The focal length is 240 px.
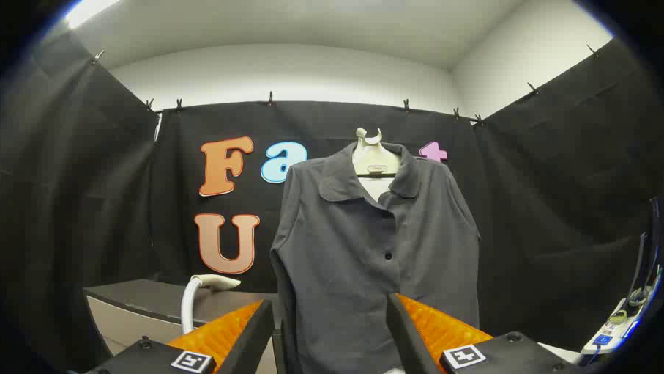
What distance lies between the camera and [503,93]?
177.8 cm

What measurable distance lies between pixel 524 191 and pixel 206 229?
176.4 cm

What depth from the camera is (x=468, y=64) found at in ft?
7.338

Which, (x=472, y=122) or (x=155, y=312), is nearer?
(x=155, y=312)

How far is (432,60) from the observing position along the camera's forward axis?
2503 mm

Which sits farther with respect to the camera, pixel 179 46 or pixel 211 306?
pixel 179 46

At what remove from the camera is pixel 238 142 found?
3.914 ft

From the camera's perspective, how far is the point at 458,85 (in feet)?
8.147

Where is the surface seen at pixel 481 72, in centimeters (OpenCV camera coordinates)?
(169.2, -153.1, 204.3)

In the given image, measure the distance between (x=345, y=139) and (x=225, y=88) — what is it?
146.9 cm

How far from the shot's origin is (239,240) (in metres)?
1.041

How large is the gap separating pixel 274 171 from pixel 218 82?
5.104 ft

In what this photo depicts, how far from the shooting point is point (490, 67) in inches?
73.58

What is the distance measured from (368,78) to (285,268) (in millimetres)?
2432

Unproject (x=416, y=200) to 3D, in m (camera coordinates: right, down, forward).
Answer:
(0.197, 0.034, 0.536)

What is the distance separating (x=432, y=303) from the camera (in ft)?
1.441

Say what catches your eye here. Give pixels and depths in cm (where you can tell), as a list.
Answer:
- grey cabinet [133,311]
- dark grey shirt [367,259]: 46.9 cm
- white hose [187,307]: 40.2 cm

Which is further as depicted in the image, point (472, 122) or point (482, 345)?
point (472, 122)
